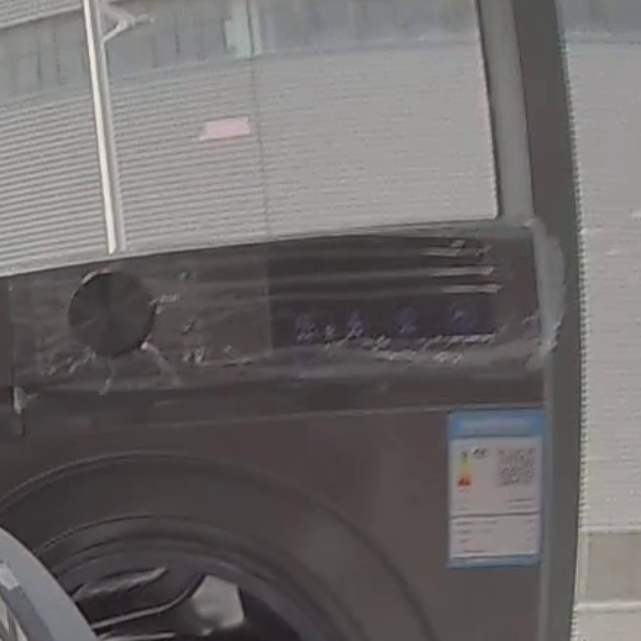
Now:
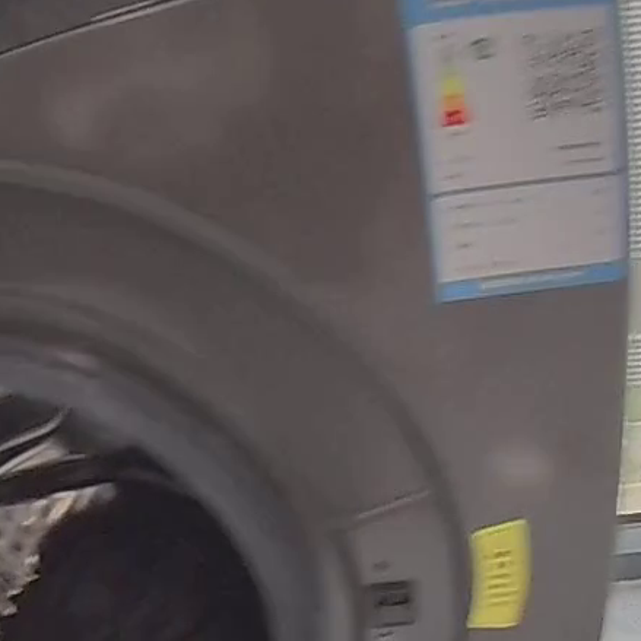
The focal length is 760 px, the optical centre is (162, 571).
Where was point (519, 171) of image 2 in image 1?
[491, 509]
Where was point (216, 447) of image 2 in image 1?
[323, 628]
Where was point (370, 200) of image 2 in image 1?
[420, 515]
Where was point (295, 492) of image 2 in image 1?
out of view
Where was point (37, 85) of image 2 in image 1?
[274, 435]
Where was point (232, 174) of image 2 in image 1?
[358, 494]
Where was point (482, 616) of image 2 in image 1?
out of view
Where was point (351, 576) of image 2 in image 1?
out of view
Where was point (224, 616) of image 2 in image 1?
out of view
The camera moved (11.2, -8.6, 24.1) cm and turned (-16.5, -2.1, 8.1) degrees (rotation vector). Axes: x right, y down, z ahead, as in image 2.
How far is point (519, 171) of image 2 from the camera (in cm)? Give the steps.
Same point in image 1: (491, 509)
Lens distortion: too large to triangulate
Estimated depth ≈ 21.4 cm
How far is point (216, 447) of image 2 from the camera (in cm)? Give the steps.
Same point in image 1: (323, 628)
Lens distortion: small
With the camera's turn undone = (323, 628) rotated by (16.5, 2.1, -8.1) degrees = (348, 380)
Shift in x = 348 - 216 = 132 px
Pixels from centre = 348 - 162 = 186 px
Depth = (focal length · move right - pixels from centre · move ahead) / shift = (760 · 11.2 - 186 · 24.1) / 132 = (8512 - 4482.6) / 132 = 4029.4 / 132 = 30.5 cm
